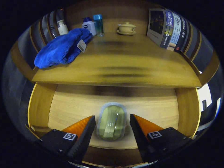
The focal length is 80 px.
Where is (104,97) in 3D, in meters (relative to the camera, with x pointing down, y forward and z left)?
(0.049, 0.245, 0.025)

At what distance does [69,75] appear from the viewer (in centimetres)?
14.6

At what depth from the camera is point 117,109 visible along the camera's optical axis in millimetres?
199

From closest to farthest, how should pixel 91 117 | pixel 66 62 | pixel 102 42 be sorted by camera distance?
1. pixel 91 117
2. pixel 66 62
3. pixel 102 42

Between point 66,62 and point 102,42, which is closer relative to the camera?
point 66,62

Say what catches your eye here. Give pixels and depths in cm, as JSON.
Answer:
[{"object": "drawer", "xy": [73, 105], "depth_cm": 23.0}, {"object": "countertop", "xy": [124, 67], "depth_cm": 15.0}]

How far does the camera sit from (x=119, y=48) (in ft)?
0.648

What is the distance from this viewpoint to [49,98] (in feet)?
0.727

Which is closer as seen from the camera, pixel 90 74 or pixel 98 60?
pixel 90 74

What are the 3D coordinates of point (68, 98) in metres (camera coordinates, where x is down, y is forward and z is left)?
(0.058, 0.246, 0.160)

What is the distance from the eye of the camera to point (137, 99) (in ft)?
0.771

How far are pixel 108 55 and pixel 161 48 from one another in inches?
8.02

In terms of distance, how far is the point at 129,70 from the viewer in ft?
0.477

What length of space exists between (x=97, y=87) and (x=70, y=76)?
132 mm

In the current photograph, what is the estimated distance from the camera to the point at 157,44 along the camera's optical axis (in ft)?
0.733

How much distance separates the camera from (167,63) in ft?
0.523

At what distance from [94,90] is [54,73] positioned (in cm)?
15.0
